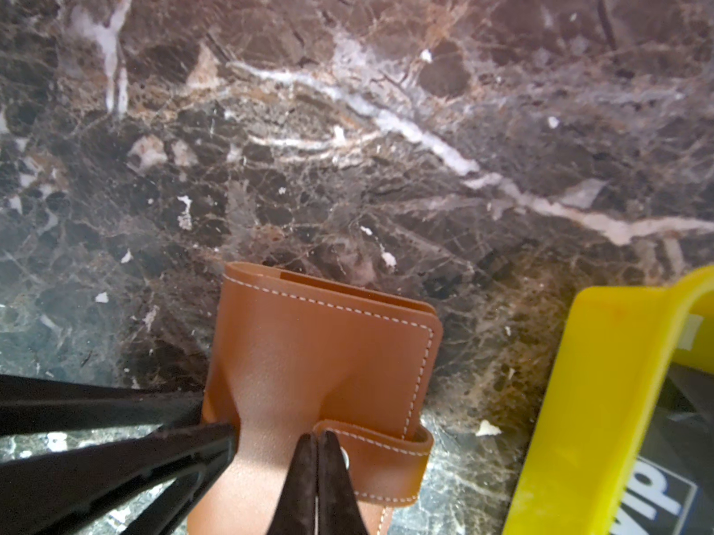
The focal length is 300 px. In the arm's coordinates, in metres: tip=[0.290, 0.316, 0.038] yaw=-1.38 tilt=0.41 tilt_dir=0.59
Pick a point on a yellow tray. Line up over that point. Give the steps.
Yellow tray: pixel (625, 326)
Going straight down, the gripper lands at: (322, 406)
Gap right in the image ≈ 0.081 m
Gap up in the image ≈ 0.040 m
Image right, in the arm's axes = (cos(yaw), sin(yaw)) = (cos(-1.38), sin(-1.38)) = (0.190, -0.982)
Image up, in the arm's axes = (-sin(yaw), cos(yaw)) = (0.982, 0.190)
Move = gap right × image right + gap up × image up = 0.081 × (0.190, -0.982) + 0.040 × (0.982, 0.190) = (0.055, -0.072) m
Target = tip + move = (0.290, 0.316) + (0.055, -0.072) = (0.345, 0.244) m
Length of the move = √(0.055² + (-0.072)²) = 0.091 m
Already lined up (within 0.02 m)? 0.091 ≥ 0.02, so no
